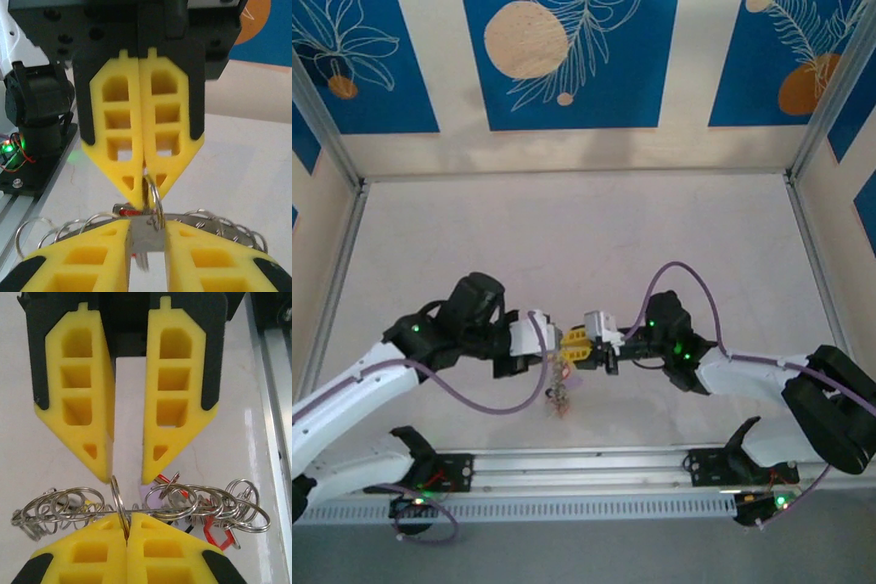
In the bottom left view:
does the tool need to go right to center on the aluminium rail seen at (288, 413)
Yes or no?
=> Yes.
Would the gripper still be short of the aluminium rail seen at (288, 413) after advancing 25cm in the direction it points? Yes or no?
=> No.
